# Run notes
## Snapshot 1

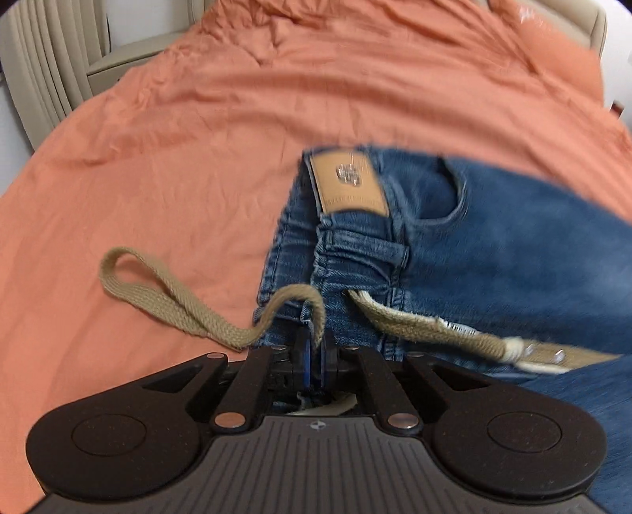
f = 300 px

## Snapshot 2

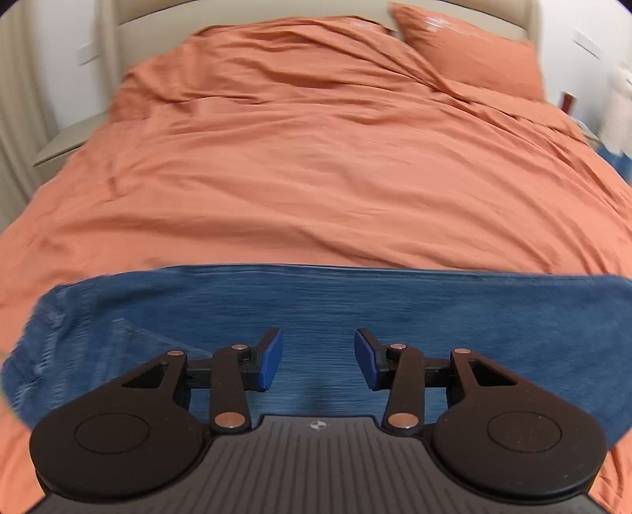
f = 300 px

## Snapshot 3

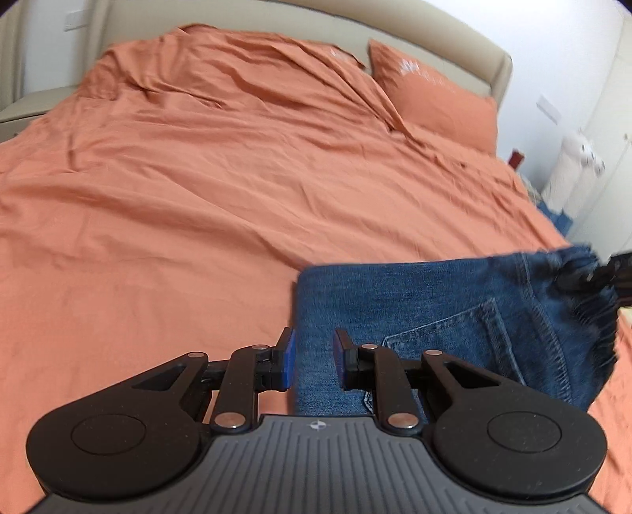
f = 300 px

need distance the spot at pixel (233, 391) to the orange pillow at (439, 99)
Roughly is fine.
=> It comes to 119 centimeters.
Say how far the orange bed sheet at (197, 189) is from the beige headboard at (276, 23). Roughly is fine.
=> Around 91 centimeters, point to point.
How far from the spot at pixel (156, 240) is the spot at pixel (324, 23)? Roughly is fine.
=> That's roughly 109 centimeters.
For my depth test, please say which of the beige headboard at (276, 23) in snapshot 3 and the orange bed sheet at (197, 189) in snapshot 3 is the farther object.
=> The beige headboard is further.
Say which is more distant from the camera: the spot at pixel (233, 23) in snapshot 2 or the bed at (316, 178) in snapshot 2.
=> The more distant is the spot at pixel (233, 23) in snapshot 2.
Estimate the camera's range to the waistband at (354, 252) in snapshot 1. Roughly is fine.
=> Approximately 16 centimeters.
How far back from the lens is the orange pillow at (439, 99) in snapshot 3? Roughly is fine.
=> Depth: 93 centimeters.
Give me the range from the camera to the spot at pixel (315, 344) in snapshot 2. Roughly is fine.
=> Roughly 24 centimeters from the viewpoint.
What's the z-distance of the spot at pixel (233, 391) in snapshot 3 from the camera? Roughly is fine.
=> About 7 centimeters from the camera.
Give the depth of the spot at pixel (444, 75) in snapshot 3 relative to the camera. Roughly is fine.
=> About 98 centimeters.
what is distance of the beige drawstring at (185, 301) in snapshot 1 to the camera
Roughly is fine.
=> 15 centimeters, roughly.
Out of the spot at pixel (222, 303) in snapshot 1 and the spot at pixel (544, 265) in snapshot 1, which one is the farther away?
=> I think the spot at pixel (544, 265) in snapshot 1.
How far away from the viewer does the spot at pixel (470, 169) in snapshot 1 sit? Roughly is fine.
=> Somewhere near 24 centimeters.
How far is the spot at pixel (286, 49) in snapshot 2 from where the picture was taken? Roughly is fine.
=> 65 centimeters from the camera.
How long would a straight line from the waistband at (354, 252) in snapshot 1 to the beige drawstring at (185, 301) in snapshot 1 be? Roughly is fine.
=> They're about 10 centimeters apart.
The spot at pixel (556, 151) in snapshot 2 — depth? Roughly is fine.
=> Estimated at 51 centimeters.
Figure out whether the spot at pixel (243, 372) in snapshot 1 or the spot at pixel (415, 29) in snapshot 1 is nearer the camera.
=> That would be the spot at pixel (243, 372) in snapshot 1.
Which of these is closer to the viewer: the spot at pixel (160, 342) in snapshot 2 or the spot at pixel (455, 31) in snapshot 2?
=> That's the spot at pixel (160, 342) in snapshot 2.
